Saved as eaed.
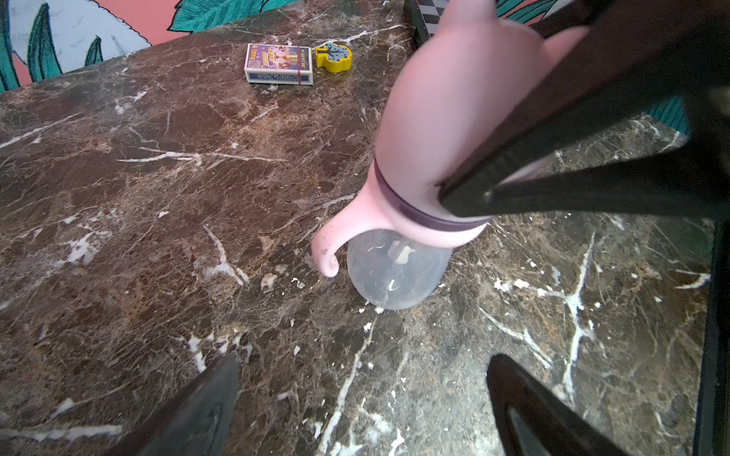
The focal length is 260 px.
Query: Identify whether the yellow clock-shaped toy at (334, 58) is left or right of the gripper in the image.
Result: left
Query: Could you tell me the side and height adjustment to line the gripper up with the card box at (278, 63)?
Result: 10.8 centimeters left, then 10.9 centimeters up
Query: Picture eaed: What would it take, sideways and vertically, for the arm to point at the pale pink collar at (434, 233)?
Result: 3.3 centimeters right, then 3.4 centimeters up
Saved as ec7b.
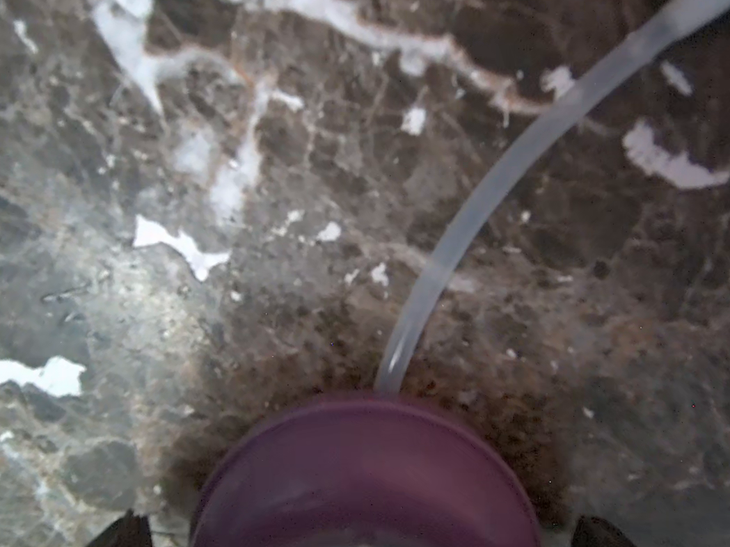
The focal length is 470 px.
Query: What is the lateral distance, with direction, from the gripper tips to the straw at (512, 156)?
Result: 2.8 centimeters right
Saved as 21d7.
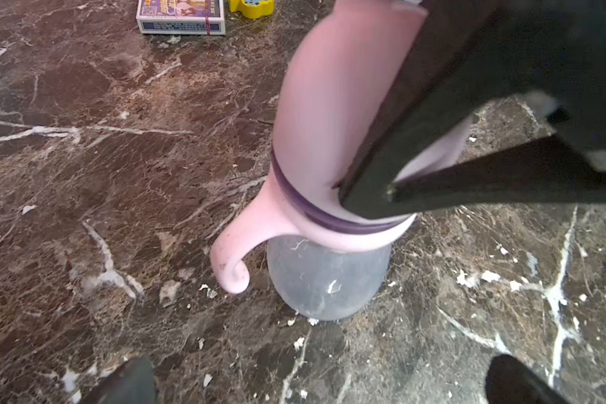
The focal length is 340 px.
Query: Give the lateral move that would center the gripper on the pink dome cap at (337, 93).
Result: 0.6 centimeters right
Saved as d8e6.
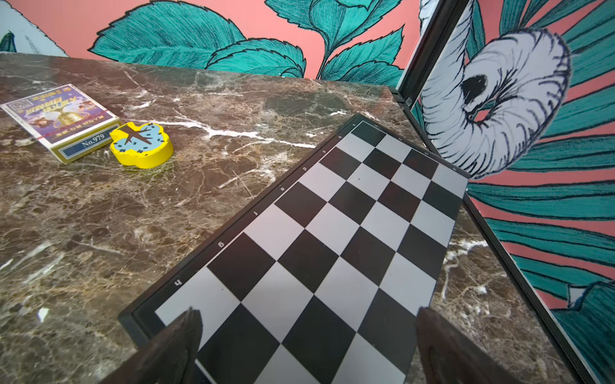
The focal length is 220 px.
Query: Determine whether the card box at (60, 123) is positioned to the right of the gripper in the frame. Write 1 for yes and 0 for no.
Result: 0
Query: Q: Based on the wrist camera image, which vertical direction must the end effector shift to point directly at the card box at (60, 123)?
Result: up
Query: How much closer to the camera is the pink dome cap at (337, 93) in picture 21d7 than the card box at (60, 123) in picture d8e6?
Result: 10.5 centimeters
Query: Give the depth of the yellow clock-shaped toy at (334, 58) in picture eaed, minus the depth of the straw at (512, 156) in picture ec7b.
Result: 29.0 centimeters
